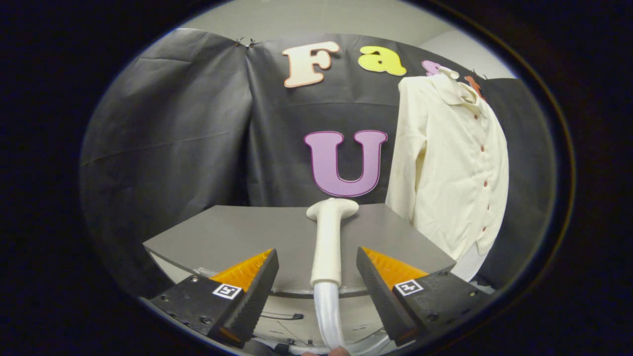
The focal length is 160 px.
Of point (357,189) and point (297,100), point (357,189) is lower.
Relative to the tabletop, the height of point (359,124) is thirty centimetres.
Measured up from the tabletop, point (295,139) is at twenty-five centimetres.
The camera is sixteen centimetres above the tabletop.
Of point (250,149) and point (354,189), point (354,189) is lower.
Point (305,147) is twenty-one centimetres above the tabletop.
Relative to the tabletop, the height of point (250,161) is sixteen centimetres.
